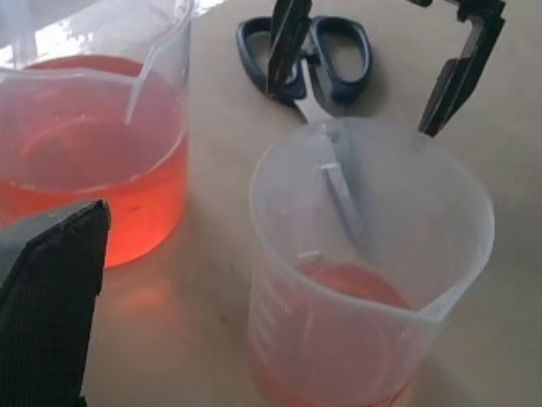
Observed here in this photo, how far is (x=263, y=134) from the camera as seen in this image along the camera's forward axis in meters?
0.334

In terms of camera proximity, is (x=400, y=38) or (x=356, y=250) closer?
(x=356, y=250)

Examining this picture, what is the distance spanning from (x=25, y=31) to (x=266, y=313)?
143mm

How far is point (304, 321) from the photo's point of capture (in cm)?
18.8

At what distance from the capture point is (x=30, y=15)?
0.249m

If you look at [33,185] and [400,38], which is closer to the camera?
[33,185]

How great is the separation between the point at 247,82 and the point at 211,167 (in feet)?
0.229

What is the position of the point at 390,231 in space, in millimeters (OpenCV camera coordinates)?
(44, 10, 238)

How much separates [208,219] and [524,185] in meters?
0.157

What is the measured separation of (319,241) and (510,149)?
0.149 metres

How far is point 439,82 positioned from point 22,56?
0.582 ft

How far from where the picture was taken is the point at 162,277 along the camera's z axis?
27.4cm

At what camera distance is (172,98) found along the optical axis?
23.5 cm

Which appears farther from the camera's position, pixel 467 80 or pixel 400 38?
pixel 400 38

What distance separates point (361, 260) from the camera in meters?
0.253

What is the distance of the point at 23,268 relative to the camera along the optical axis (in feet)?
0.235

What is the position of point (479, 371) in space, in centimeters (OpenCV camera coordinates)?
(8.0, 6.5, 25.4)

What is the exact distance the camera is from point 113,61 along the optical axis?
270 millimetres

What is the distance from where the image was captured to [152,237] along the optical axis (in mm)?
277

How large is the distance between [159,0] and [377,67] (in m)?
0.168

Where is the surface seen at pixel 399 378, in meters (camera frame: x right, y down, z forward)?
(0.041, 0.055, 0.209)
